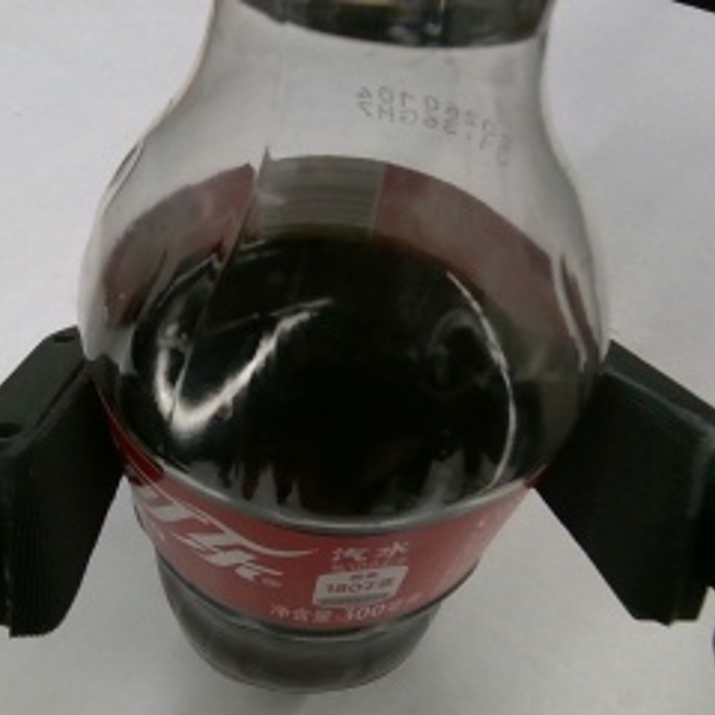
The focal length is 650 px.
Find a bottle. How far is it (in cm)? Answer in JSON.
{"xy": [341, 314], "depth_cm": 6.8}
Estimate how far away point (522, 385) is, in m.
0.073
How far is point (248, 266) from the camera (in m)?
0.069
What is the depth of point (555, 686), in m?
0.165
